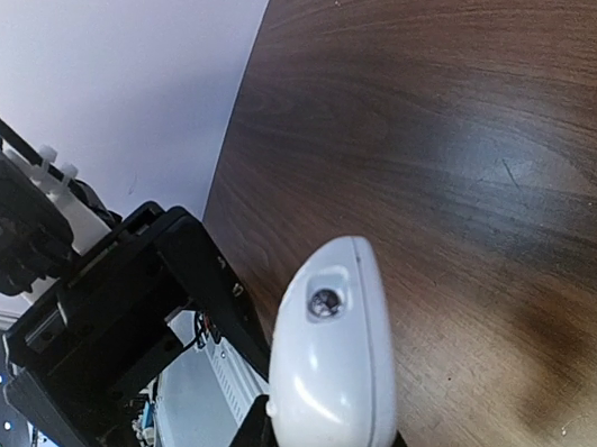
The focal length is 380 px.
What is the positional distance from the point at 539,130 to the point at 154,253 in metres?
0.207

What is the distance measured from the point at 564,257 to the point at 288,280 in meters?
0.284

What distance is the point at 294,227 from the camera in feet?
1.334

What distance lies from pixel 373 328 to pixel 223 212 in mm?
574

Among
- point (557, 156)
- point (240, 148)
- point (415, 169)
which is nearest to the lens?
point (557, 156)

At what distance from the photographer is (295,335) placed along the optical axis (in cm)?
6.7

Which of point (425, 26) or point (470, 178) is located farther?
point (425, 26)

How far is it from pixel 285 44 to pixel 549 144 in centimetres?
43.1

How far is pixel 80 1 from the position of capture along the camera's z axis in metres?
0.530

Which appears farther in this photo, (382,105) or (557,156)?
(382,105)

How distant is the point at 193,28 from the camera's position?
2.081 ft

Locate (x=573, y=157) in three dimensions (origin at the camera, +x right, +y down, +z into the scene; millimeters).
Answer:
(144, -33, 162)

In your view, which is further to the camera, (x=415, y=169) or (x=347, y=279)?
(x=415, y=169)

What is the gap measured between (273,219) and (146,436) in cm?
176.6

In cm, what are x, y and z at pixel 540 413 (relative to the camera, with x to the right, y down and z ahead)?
(12.5, 10.1, 15.5)

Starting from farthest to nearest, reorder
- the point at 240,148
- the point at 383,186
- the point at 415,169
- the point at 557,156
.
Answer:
the point at 240,148
the point at 383,186
the point at 415,169
the point at 557,156

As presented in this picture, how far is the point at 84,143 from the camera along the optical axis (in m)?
0.623

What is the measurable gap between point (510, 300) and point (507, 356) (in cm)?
3.2

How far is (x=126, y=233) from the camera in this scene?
0.489 feet

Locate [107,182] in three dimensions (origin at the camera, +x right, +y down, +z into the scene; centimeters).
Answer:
(-36.6, -7.6, 66.7)

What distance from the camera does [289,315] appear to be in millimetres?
70

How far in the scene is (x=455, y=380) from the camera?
208 mm

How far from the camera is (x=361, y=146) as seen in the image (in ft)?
1.065
